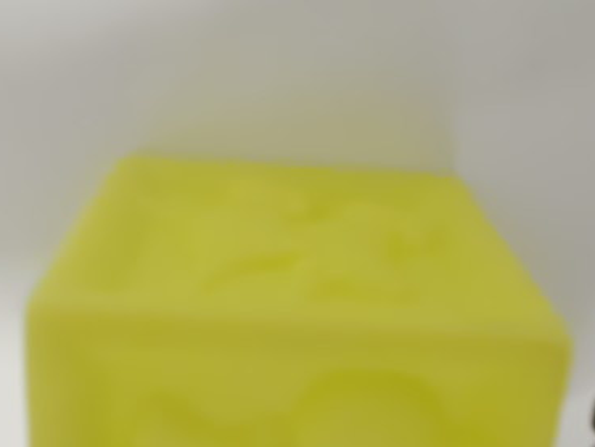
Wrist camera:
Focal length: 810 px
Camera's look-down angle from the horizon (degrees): 71°
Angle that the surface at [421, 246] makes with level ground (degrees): 87°
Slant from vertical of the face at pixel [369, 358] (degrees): 83°
